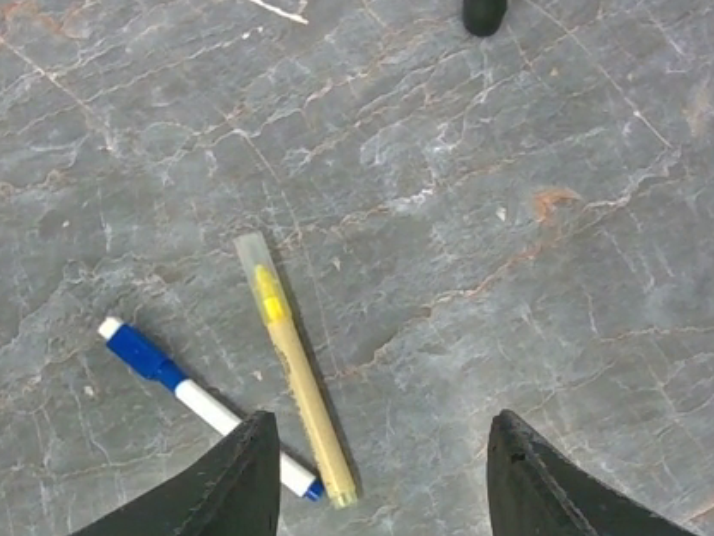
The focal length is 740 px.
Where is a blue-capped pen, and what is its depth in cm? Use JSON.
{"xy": [124, 339], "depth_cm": 30.4}
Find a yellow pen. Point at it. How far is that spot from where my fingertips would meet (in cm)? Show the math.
Where the fingertips would meet: at (383, 426), depth ≈ 15.0 cm
Yellow pen: at (275, 313), depth ≈ 30.5 cm
Ahead = object depth - fingertip depth = 30.5 - 15.0 = 15.5 cm
Right of the fingertips ≈ -4.6 cm
Down from the fingertips ≈ -2.9 cm
Total distance = √(ahead² + right² + down²) = √(15.5² + (-4.6)² + (-2.9)²) = 16.4 cm
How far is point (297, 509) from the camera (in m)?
0.306
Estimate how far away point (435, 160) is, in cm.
31.8
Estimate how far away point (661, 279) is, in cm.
30.8
